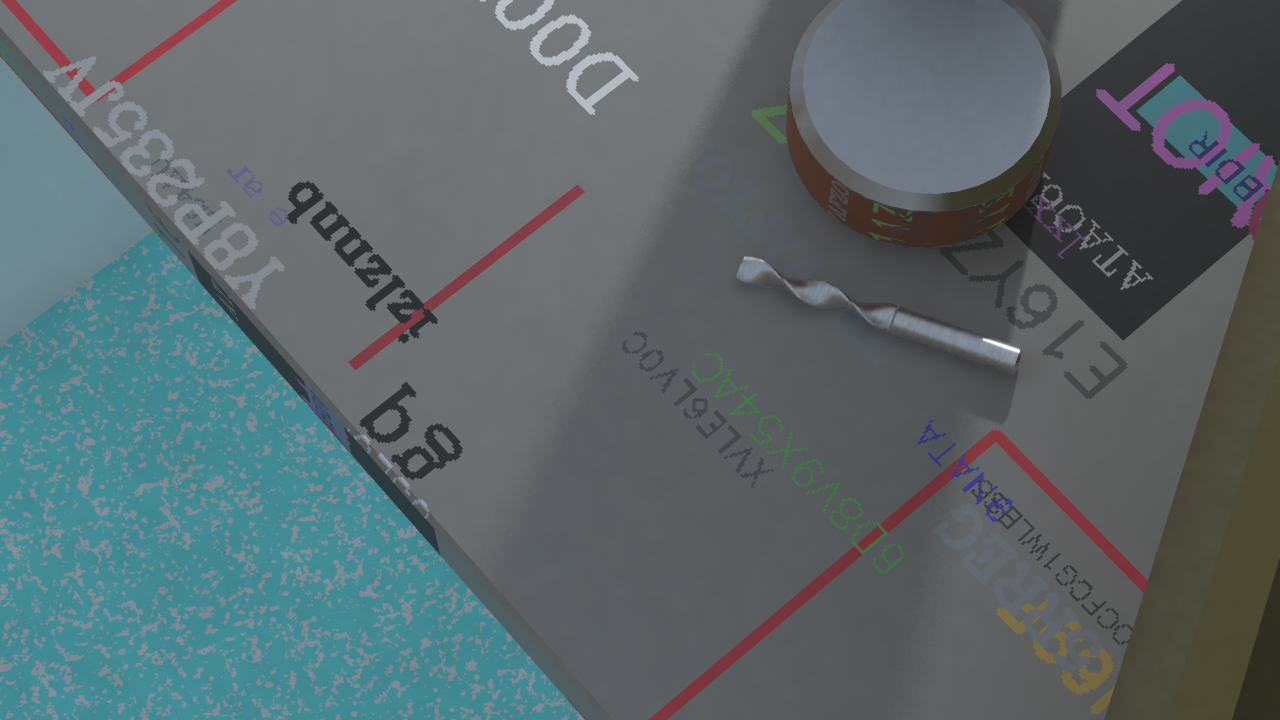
Which object, the spot at x=75, y=70 or the spot at x=1245, y=334, has more distance to the camera?

the spot at x=75, y=70

Tell me if the spot at x=485, y=397 is beyond 40 centimetres from the camera. Yes or no?

yes

The can at x=922, y=116 to the spot at x=1223, y=194, how far? Don't use digits.

eleven centimetres

What is the distance between the camera and the can at x=922, y=116? Don't use digits.

eighty-six centimetres

How far off is the spot at x=804, y=51 from whoever took this picture? Don't use digits.

eighty-eight centimetres

Along the viewing direction, how far away is the spot at x=1138, y=358? Don't use digits.

eighty-seven centimetres

